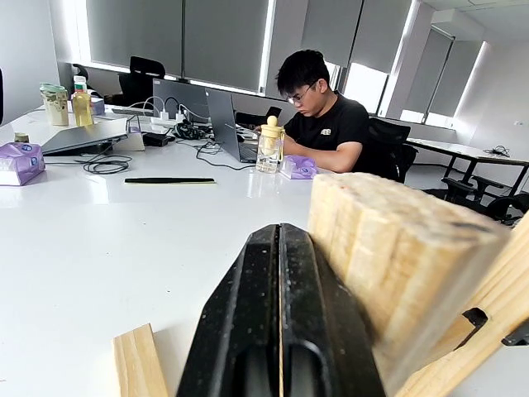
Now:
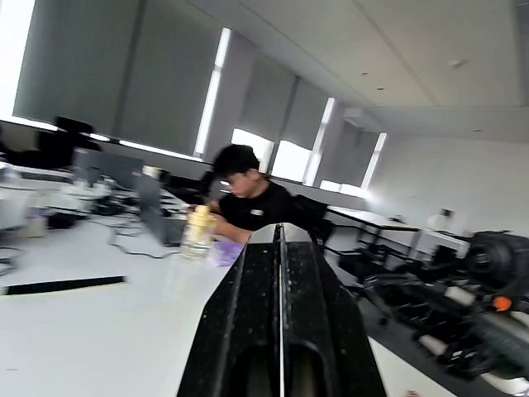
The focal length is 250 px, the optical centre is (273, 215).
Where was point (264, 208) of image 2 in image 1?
[335, 127]
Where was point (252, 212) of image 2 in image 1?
[321, 132]
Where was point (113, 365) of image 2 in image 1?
[216, 230]
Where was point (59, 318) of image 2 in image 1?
[169, 199]
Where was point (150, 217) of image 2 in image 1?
[226, 137]
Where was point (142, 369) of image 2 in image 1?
[239, 235]
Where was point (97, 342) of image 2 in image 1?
[200, 216]
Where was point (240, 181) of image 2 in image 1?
[307, 96]
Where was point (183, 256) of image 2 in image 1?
[259, 169]
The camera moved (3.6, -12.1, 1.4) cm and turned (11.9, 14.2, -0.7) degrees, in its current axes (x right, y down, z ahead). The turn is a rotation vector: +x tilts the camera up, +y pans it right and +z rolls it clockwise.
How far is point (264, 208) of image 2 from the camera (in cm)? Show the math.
Same point in image 1: (335, 127)
Lens distortion: small
With the camera's turn undone = (335, 127) rotated by (-11.9, -14.2, 0.7) degrees = (271, 184)
Shift in y = 184 - 208 = -24 px
Pixels from centre = 184 - 215 = -31 px
Depth = (focal length * move down - pixels from centre * move ahead) / shift = (250 * (-12.1) - (-31) * 1.4) / (-24) = (-3025 - (-43.4)) / (-24) = -2981.6 / (-24) = 124.2 cm
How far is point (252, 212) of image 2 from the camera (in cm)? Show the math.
Same point in image 1: (321, 132)
Lens distortion: small
With the camera's turn undone = (321, 132) rotated by (-11.9, -14.2, 0.7) degrees = (258, 188)
Shift in y = 188 - 212 = -24 px
Pixels from centre = 188 - 215 = -27 px
Depth = (focal length * move down - pixels from centre * move ahead) / shift = (250 * (-12.1) - (-27) * 1.4) / (-24) = (-3025 - (-37.8)) / (-24) = -2987.2 / (-24) = 124.5 cm
